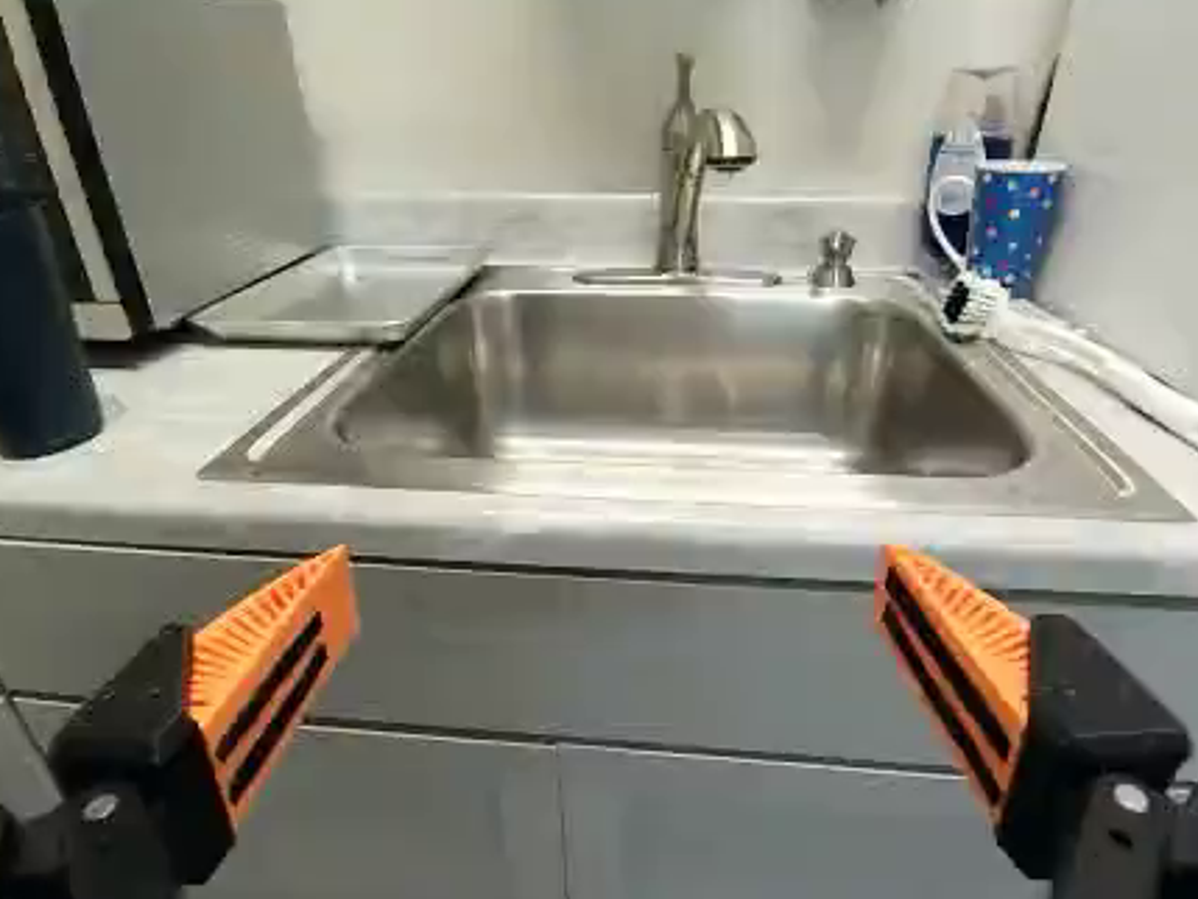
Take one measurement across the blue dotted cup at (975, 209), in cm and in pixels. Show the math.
Actual size ≈ 14.5 cm
Edges: (928, 195), (1051, 232)
Size in the image = √((1051 - 928)² + (232 - 195)²) = 128 px
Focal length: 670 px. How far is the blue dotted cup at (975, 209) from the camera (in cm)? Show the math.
Distance = focal length × actual size / size in the image = 670 × 14.5 / 128 = 75.9 cm
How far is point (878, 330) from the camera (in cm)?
76.4
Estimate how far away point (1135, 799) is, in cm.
10.5
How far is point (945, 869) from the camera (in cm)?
51.8
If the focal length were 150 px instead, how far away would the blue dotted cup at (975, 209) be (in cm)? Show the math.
Distance = focal length × actual size / size in the image = 150 × 14.5 / 128 = 17.0 cm
